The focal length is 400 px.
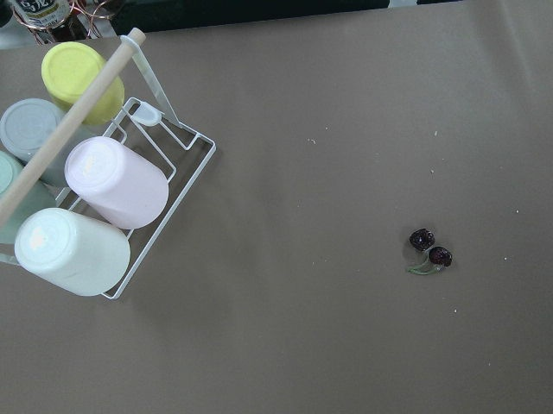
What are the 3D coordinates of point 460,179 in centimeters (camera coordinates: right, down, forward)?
(23.9, -3.8, 52.2)

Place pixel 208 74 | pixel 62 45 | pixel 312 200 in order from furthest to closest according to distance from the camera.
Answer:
pixel 208 74
pixel 312 200
pixel 62 45

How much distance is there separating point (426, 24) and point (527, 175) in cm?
25.5

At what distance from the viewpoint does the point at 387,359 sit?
46.8cm

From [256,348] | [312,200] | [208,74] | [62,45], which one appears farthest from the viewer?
[208,74]

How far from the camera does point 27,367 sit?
0.46 metres

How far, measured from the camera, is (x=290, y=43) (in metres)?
0.56

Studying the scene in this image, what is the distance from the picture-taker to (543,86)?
557mm

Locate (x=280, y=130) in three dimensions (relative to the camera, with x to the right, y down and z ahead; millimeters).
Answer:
(5, -105, 534)

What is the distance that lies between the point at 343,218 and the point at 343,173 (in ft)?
0.20

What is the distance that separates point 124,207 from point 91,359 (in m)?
0.21

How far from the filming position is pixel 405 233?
50.4cm

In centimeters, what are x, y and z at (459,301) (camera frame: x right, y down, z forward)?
(22.0, 11.1, 48.5)

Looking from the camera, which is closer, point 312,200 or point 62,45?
point 62,45

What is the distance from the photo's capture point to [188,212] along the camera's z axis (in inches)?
19.86

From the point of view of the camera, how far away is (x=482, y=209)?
20.21 inches

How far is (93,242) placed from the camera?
0.35 metres

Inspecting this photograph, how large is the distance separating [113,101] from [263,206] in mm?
209

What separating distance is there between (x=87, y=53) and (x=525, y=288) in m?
0.55

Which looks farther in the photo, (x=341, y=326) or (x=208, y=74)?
(x=208, y=74)

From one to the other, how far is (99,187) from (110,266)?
3.11 inches

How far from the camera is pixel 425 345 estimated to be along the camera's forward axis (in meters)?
0.47

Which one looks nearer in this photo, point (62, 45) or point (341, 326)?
point (62, 45)
